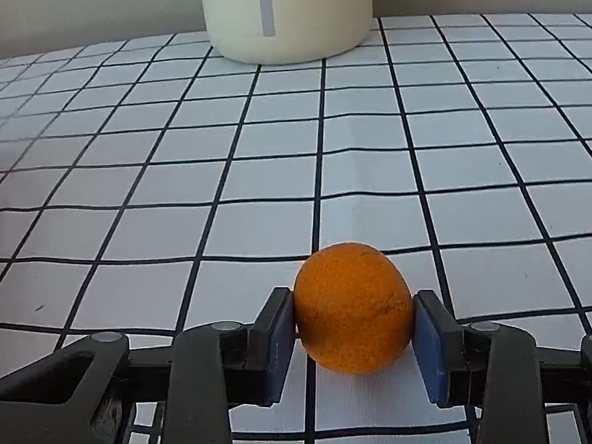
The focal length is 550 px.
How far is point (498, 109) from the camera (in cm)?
31.1
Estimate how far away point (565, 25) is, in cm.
44.8
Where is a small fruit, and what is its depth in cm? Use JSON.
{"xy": [353, 301], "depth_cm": 13.5}
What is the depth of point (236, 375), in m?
0.099
